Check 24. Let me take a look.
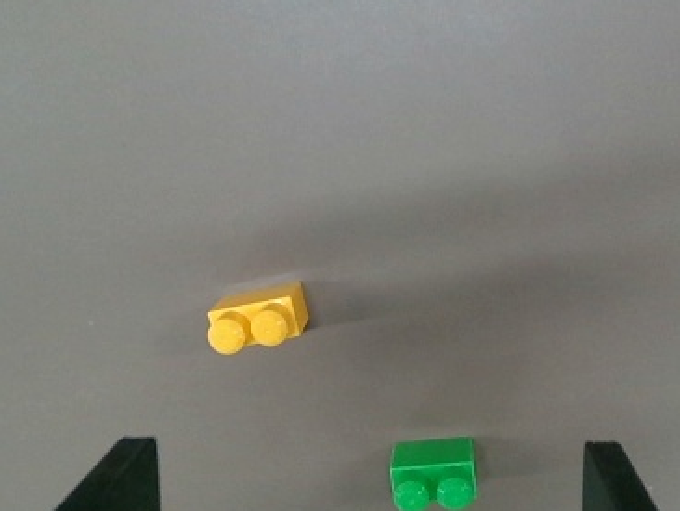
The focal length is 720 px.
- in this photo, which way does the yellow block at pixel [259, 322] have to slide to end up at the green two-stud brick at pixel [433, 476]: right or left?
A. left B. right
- B. right
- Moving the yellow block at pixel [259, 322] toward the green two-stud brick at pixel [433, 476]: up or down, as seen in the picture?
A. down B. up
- A. down
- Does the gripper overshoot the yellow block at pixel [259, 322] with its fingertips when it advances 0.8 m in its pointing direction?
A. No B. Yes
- B. Yes
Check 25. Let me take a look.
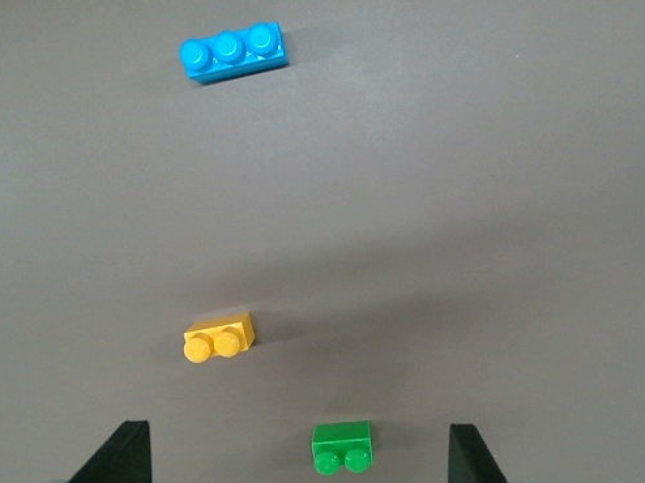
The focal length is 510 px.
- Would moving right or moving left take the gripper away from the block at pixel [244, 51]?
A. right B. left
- A. right
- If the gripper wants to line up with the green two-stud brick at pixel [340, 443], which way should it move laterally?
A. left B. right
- B. right
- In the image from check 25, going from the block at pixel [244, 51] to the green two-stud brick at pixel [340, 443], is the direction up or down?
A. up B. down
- B. down
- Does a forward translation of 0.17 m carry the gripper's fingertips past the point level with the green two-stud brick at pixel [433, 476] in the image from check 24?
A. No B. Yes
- A. No
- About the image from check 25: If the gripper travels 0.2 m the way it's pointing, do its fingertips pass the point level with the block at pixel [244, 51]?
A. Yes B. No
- B. No
